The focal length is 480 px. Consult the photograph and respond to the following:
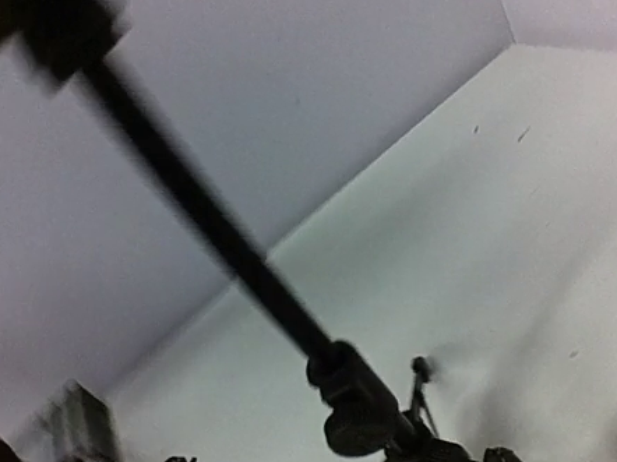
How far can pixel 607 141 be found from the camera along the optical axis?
40.6 cm

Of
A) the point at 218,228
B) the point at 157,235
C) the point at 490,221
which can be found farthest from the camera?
the point at 157,235

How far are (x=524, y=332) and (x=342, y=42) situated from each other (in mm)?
364

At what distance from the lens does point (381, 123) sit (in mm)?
571

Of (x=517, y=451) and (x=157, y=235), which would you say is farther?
(x=157, y=235)

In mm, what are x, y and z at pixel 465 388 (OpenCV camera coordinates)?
(102, 104, 292)

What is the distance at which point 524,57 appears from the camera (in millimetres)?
607

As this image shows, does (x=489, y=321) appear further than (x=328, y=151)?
No

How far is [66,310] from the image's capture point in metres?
0.47

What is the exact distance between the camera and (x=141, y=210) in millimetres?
474

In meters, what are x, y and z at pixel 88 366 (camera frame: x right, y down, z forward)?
(-0.247, 0.149, 0.485)

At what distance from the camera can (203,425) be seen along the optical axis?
1.179 ft

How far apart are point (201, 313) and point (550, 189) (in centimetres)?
35.4

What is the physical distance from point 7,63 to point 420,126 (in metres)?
0.46

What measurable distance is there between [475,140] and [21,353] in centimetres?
55.9

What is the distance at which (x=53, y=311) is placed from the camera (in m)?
0.47

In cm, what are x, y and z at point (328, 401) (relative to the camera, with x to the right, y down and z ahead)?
(0.6, 5.4, 14.7)

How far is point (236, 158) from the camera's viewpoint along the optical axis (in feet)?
1.65

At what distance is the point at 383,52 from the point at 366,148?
119mm

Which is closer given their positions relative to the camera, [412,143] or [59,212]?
[59,212]

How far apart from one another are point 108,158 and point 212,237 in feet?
1.22

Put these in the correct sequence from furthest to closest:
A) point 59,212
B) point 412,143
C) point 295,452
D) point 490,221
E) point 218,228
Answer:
point 412,143, point 59,212, point 490,221, point 295,452, point 218,228

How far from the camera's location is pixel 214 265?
0.53 m
